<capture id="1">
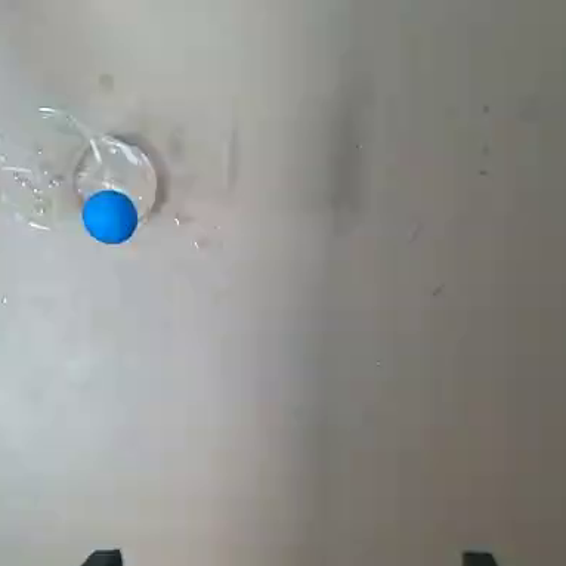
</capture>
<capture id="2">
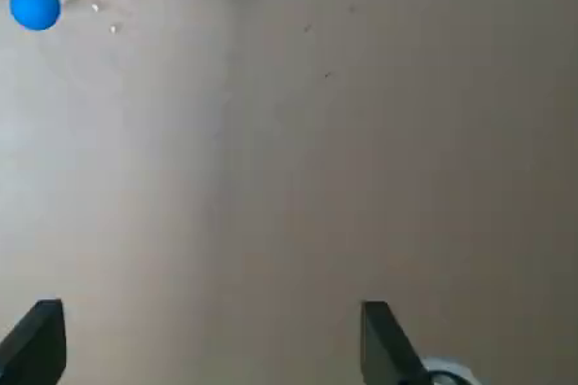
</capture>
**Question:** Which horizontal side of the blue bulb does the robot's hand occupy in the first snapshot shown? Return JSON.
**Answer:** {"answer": "right"}

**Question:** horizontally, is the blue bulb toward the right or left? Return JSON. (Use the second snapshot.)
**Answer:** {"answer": "left"}

